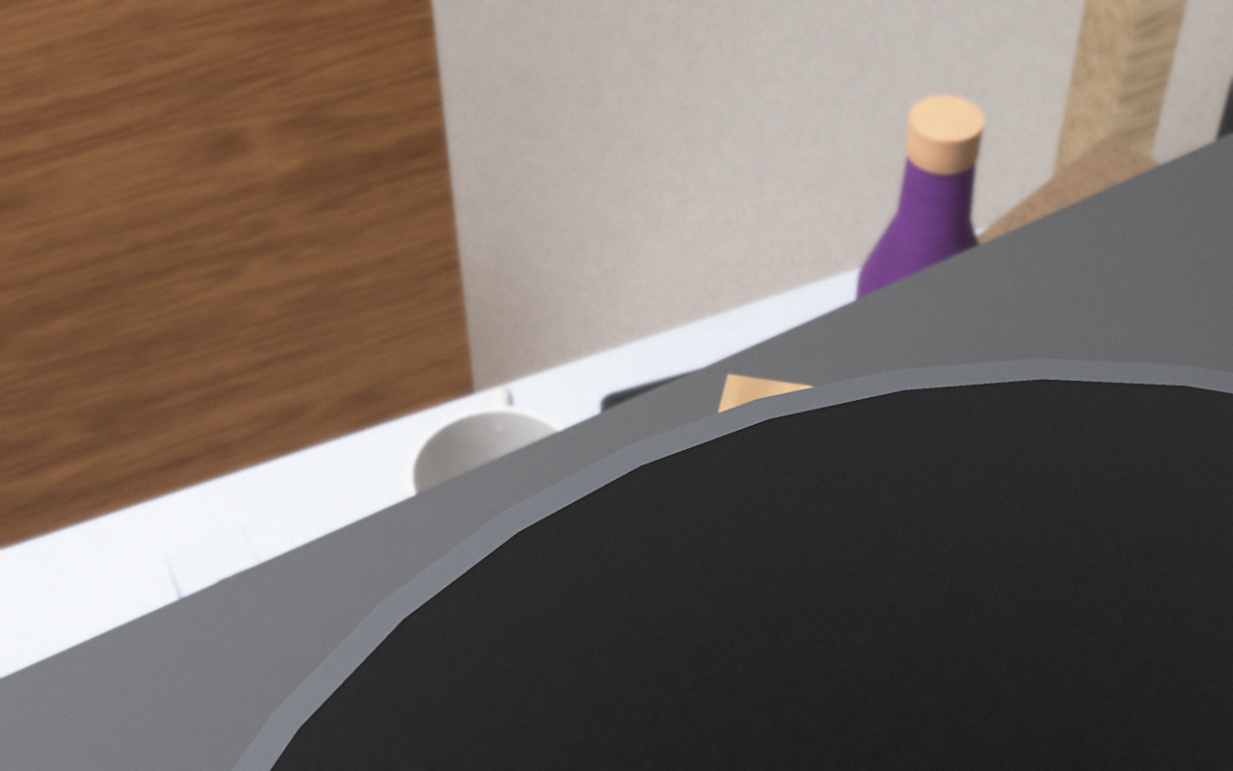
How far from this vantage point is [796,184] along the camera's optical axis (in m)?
2.37

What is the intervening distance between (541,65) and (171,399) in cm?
108.8

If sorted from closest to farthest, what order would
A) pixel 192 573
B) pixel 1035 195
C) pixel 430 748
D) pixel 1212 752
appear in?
pixel 430 748, pixel 1212 752, pixel 192 573, pixel 1035 195

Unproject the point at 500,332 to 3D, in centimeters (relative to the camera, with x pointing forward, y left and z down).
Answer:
(218.9, 13.7, -6.2)

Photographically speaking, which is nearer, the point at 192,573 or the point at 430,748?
the point at 430,748

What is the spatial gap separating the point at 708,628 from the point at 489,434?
2.178 feet

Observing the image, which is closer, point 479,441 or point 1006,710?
point 1006,710

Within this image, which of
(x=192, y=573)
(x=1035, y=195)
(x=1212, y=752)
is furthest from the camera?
(x=1035, y=195)

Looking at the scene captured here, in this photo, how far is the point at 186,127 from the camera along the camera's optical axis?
1.44m

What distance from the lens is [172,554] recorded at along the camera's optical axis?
2.782 feet

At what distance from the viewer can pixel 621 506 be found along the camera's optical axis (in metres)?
0.18

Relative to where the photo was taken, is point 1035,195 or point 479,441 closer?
point 479,441

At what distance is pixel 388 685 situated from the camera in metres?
0.17

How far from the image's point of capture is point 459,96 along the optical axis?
8.250ft

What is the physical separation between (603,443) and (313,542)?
2.01 inches

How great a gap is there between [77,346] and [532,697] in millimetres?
1413

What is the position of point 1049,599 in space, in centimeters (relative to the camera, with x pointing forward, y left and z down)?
(21.2, -5.0, 2.5)

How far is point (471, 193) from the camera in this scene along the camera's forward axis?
7.778ft

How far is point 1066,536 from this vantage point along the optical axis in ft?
0.67

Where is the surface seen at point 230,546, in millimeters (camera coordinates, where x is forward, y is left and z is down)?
(850, 177, 74)

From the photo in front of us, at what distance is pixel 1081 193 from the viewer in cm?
93.5

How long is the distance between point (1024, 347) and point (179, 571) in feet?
1.93

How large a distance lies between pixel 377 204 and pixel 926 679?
1381 millimetres
